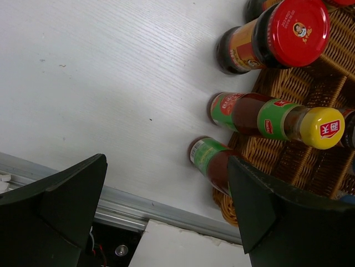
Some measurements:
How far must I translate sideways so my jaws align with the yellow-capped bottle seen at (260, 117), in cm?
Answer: About 9.2 cm right.
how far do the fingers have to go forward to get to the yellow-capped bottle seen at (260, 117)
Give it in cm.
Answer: Something like 7.1 cm.
